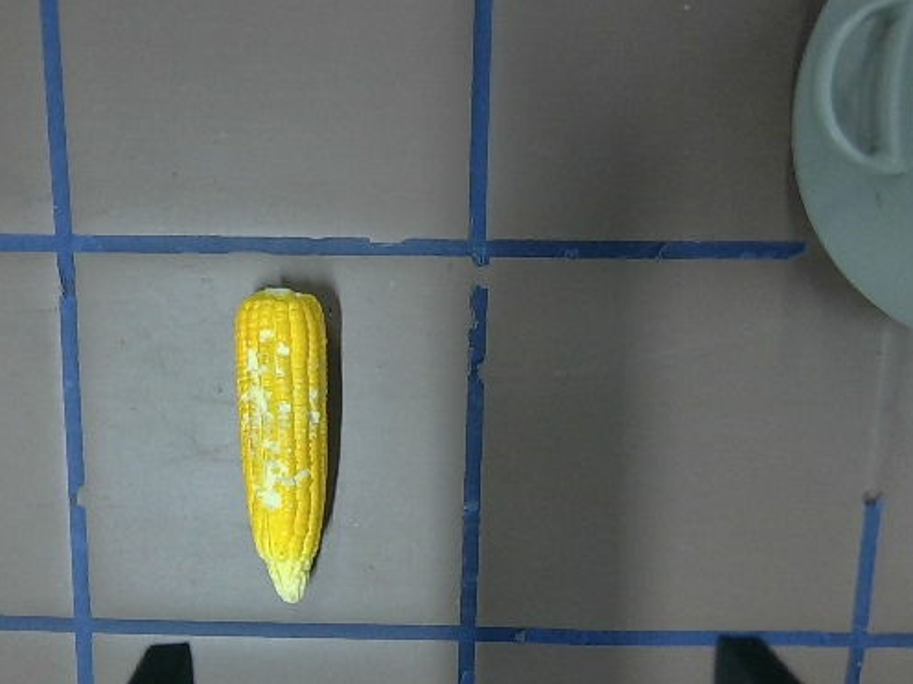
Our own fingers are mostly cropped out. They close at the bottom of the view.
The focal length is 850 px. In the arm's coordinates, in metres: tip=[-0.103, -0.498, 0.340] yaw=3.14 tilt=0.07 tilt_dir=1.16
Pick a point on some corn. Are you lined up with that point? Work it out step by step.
Corn: at (286, 444)
Going straight down, the gripper lands at: (417, 353)
Error right in the picture ≈ -0.074 m
Error up in the picture ≈ -0.044 m
Picture right, in the arm's axes = (cos(yaw), sin(yaw)) = (cos(3.14), sin(3.14)) = (-1.000, 0.002)
Picture up, in the arm's axes = (-sin(yaw), cos(yaw)) = (-0.002, -1.000)
Move = error right · picture right + error up · picture up = -0.074 · (-1.000, 0.002) + (-0.044) · (-0.002, -1.000) = (0.074, 0.044) m
New position = tip + move = (-0.103, -0.498) + (0.074, 0.044) = (-0.029, -0.454) m
Length of the move = √(0.074² + 0.044²) = 0.086 m
Lined up (within 0.02 m)? 0.086 ≥ 0.02, so no
